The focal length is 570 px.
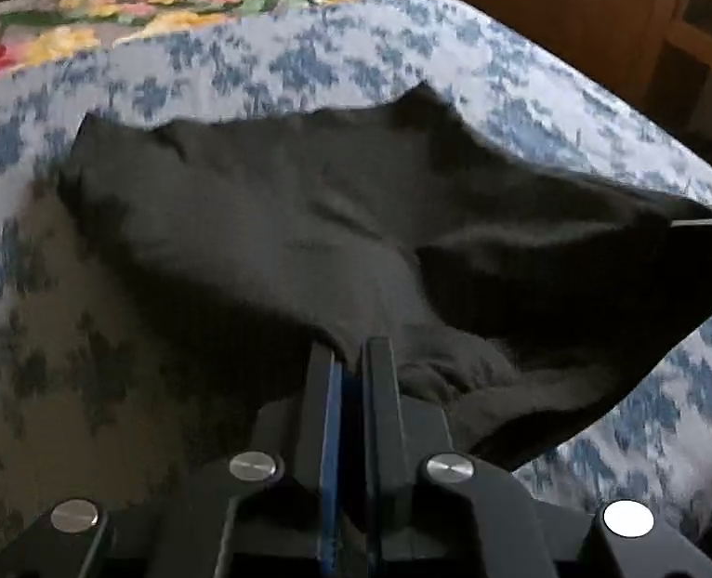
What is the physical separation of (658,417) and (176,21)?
106.1cm

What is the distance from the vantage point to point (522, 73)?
16.47 inches

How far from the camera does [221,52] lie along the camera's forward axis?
39.0 cm

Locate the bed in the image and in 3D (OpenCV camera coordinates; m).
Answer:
(71,411), at (-0.108, 0.049, 0.199)

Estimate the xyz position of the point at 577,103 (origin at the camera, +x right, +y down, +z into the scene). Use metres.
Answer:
(0.168, -0.137, 0.397)

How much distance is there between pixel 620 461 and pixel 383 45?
348 millimetres

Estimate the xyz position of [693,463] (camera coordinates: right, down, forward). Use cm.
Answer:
(14.4, 7.9, 21.0)

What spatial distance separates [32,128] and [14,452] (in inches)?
8.66

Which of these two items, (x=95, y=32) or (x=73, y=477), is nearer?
(x=73, y=477)

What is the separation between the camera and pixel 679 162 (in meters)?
0.362

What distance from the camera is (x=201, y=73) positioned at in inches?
14.53

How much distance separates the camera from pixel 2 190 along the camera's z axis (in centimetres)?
27.3

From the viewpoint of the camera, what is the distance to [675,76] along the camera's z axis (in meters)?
1.249

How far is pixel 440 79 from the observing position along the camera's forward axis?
394 millimetres

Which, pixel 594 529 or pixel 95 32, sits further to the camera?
pixel 95 32

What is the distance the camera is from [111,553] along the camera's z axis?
66 mm

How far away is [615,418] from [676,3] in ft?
4.046

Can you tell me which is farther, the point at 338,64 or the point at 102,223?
the point at 338,64
